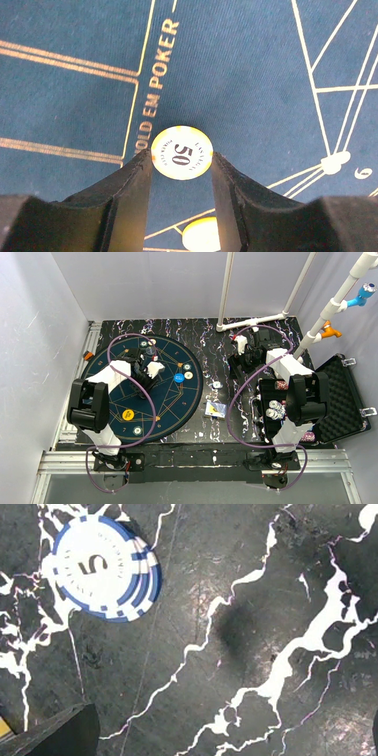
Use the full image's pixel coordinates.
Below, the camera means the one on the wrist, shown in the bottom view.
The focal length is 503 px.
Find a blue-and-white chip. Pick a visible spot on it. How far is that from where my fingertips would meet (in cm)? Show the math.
Where the fingertips would meet: pixel (235, 713), depth ≈ 14.9 cm
Blue-and-white chip: pixel (101, 565), depth ≈ 20.8 cm
Ahead = object depth - fingertip depth = 20.8 - 14.9 = 5.9 cm
Right of the fingertips ≈ -5.6 cm
Down from the fingertips ≈ -5.4 cm
Total distance = √(ahead² + right² + down²) = √(5.9² + (-5.6)² + (-5.4)²) = 9.8 cm
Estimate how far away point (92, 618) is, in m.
0.23
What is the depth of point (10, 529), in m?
0.22
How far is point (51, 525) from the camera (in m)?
0.22
